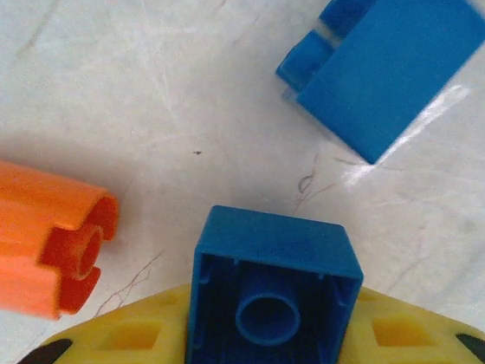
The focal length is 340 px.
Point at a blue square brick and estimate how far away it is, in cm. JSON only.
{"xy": [277, 279], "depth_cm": 7.2}
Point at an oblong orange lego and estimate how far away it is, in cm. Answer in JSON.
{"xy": [50, 221], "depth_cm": 7.4}
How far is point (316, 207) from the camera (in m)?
0.096
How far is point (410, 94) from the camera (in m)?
0.060
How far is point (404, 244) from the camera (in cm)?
10.0
